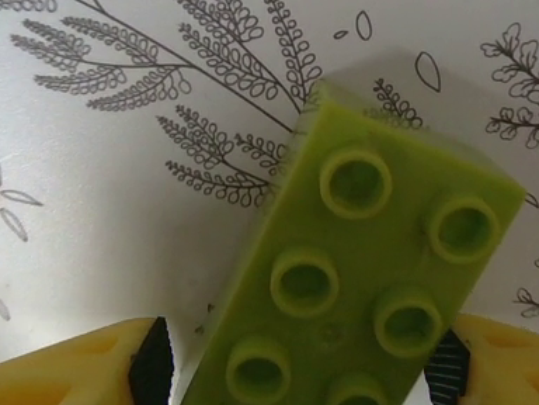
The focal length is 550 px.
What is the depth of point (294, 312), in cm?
7.7
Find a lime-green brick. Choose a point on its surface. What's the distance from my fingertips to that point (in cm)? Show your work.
Where the fingertips would meet: pixel (300, 340), depth: about 9.3 cm
Lime-green brick: pixel (360, 260), depth: about 7.9 cm
Forward = object depth - fingertip depth = 7.9 - 9.3 = -1.4 cm
Right of the fingertips: about 0.8 cm
Down from the fingertips: about -1.7 cm
Total distance = sqrt(forward^2 + right^2 + down^2) = sqrt((-1.4)^2 + 0.8^2 + (-1.7)^2) = 2.3 cm
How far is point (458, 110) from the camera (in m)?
0.092
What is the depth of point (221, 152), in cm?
9.4
